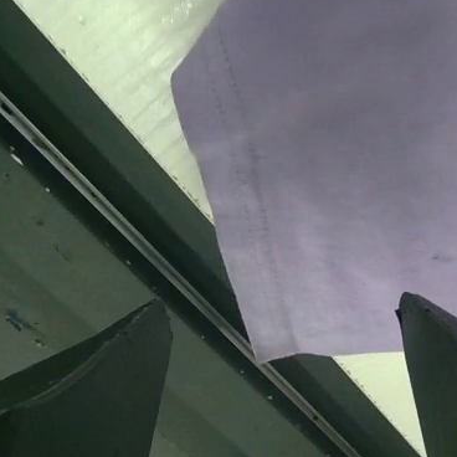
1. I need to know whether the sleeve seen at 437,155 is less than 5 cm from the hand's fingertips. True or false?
False.
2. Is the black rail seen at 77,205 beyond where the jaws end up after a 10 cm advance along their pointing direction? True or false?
False.
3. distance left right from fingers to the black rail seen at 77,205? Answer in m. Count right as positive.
-0.079
